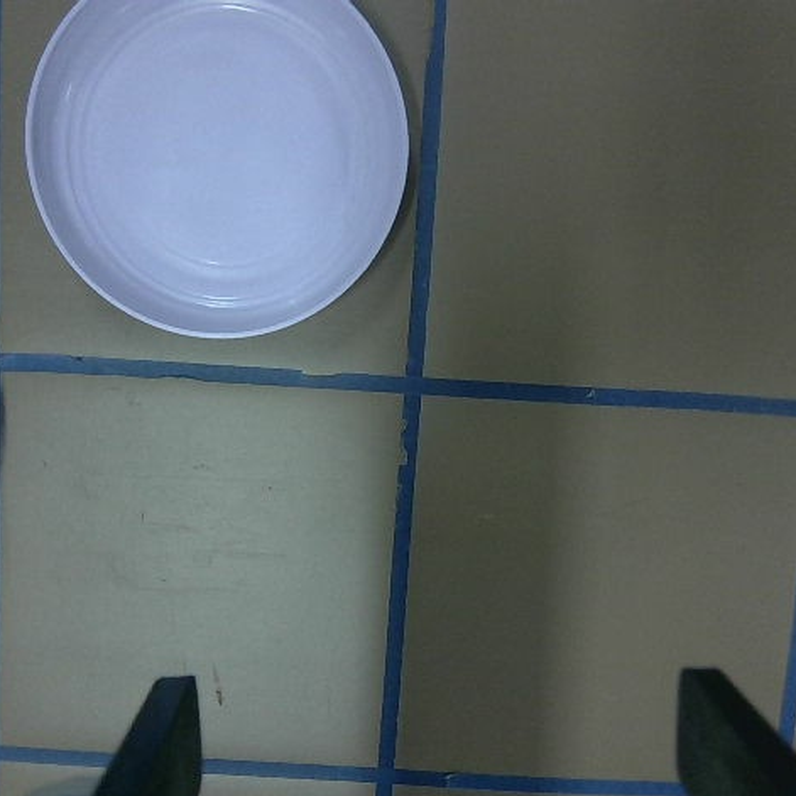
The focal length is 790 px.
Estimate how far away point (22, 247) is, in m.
0.446
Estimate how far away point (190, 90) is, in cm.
42.8
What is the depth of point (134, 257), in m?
0.437
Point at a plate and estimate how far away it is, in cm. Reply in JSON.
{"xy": [220, 144], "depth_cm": 43.2}
